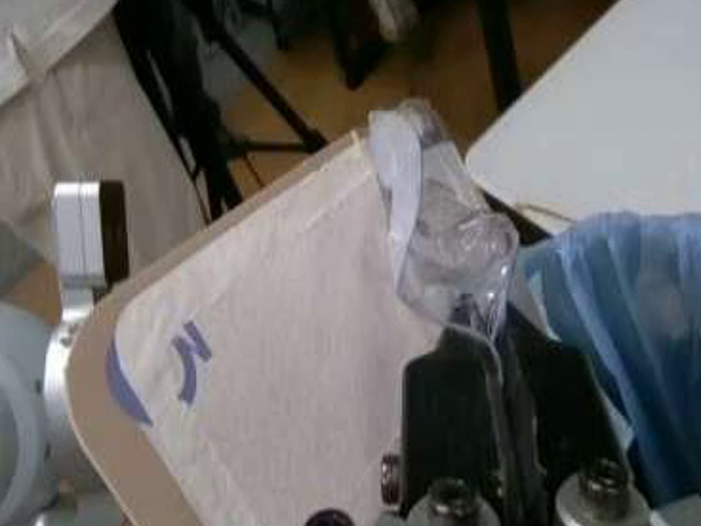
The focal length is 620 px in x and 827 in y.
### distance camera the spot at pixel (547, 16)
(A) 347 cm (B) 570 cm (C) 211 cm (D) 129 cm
(C)

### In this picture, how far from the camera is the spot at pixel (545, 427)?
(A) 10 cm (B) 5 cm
(A)

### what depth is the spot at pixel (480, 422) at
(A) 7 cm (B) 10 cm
(B)

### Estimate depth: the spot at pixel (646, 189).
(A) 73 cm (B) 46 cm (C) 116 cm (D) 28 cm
(B)

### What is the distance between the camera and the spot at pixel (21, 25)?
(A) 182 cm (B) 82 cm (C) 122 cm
(B)

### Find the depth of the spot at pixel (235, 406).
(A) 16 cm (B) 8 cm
(A)

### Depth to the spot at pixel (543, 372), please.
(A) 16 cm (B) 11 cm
(B)

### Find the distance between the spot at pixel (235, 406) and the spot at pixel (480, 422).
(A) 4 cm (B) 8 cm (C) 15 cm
(B)

